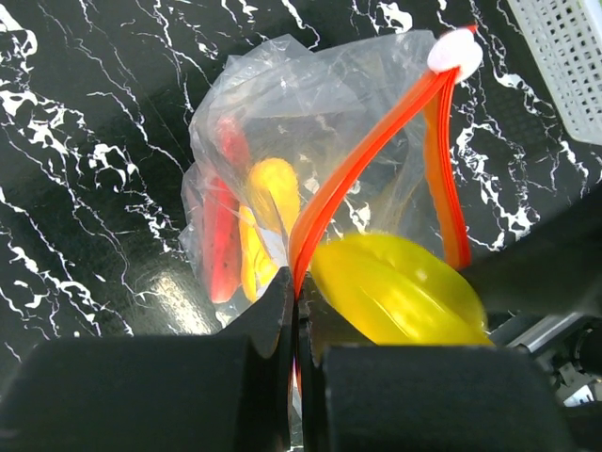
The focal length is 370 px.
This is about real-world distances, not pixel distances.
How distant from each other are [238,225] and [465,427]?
308 millimetres

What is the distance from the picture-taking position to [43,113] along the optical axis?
1.067ft

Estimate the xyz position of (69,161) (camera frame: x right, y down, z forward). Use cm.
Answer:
(-21.3, -6.2, 33.2)

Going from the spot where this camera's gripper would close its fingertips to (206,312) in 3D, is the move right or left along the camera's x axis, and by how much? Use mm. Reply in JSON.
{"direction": "left", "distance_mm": 94}

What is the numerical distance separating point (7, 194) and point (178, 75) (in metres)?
0.188

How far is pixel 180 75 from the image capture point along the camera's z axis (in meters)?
0.340

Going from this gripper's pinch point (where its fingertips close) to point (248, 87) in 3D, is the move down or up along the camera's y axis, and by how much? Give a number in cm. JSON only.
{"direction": "up", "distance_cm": 15.6}

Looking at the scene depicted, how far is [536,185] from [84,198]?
18.59 inches

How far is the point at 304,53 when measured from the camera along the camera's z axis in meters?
0.356

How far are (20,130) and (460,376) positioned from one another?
407 millimetres

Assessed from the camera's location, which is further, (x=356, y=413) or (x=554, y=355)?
(x=554, y=355)

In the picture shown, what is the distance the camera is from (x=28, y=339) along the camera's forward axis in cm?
34.1

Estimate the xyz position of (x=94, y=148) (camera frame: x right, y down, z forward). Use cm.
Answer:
(-19.1, -7.5, 33.5)

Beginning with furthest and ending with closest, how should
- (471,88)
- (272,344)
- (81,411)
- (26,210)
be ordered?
1. (471,88)
2. (26,210)
3. (272,344)
4. (81,411)

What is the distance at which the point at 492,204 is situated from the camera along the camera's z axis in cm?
40.3

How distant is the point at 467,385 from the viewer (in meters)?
0.032

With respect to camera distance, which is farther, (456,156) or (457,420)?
(456,156)

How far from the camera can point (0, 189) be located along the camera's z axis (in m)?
0.326

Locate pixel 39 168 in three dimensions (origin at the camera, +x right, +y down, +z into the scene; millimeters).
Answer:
(-239, -56, 329)

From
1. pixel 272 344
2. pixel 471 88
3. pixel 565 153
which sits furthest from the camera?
pixel 565 153

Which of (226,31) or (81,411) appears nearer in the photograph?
(81,411)

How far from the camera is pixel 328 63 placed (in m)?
0.363

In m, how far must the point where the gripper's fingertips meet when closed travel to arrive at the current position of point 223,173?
0.207

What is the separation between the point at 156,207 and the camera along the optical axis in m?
0.348

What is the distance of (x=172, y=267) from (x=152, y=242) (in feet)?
0.101

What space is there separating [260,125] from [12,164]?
0.225 meters

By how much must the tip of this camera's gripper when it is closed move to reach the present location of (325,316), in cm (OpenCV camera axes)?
(0.8, 0.3, -5.4)
